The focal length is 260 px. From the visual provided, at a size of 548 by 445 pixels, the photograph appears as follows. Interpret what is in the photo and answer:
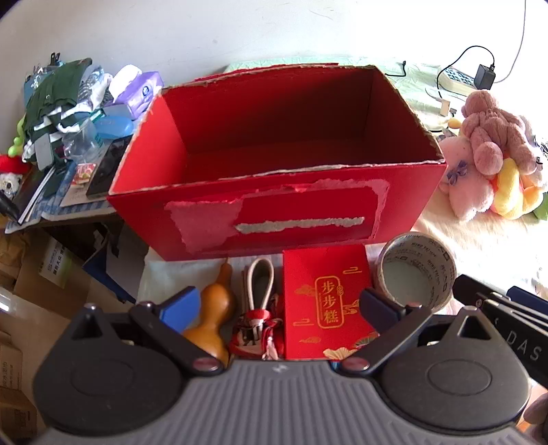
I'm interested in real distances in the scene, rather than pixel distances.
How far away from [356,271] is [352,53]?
62.6 cm

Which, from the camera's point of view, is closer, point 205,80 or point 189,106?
point 205,80

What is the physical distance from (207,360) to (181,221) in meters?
0.172

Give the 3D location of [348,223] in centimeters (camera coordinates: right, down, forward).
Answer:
(6.2, -0.4, 23.5)

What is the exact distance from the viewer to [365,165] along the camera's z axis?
174 millimetres

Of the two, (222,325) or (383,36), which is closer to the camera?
(222,325)

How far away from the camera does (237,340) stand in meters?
0.206

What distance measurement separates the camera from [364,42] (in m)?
0.523

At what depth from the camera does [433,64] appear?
1.764ft

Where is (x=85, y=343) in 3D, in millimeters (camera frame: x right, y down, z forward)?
(-62, 36, 55)

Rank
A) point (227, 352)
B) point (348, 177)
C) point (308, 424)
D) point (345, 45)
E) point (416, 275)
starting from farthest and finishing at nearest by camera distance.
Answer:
point (345, 45)
point (416, 275)
point (227, 352)
point (348, 177)
point (308, 424)

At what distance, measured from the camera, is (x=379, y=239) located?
0.889 ft

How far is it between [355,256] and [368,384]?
187 mm

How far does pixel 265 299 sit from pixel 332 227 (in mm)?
92

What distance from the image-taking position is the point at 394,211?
22.3 centimetres

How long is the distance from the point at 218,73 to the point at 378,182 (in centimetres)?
64.9

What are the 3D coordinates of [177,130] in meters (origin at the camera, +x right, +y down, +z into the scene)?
(-0.156, -0.146, 0.337)

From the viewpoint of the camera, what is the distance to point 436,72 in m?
0.526

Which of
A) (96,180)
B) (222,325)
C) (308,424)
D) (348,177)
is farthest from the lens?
(96,180)

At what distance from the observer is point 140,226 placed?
0.216 m

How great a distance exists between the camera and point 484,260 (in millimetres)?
251

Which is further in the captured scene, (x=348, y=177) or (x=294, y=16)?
(x=294, y=16)

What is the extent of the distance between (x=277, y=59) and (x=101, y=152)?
49.8 centimetres
